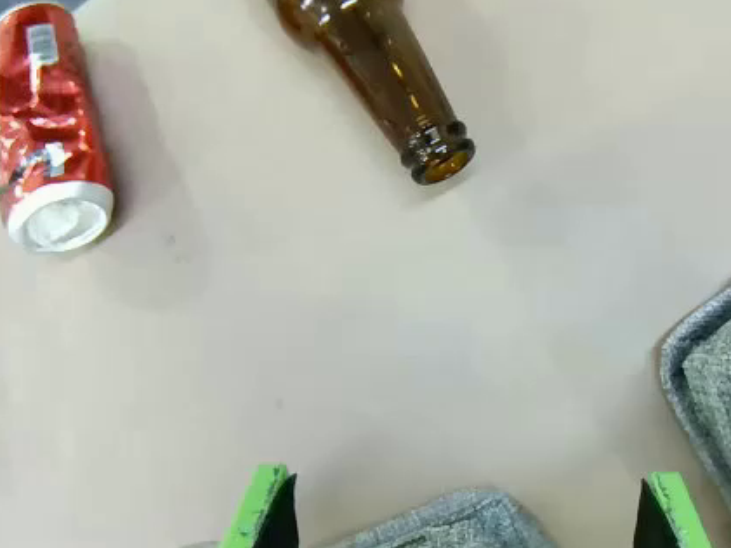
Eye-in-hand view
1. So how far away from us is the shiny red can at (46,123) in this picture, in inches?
10.2 inches
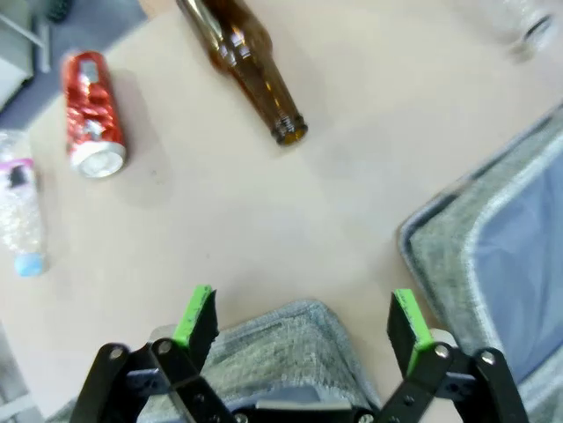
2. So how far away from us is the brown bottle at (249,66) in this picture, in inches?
8.9 inches
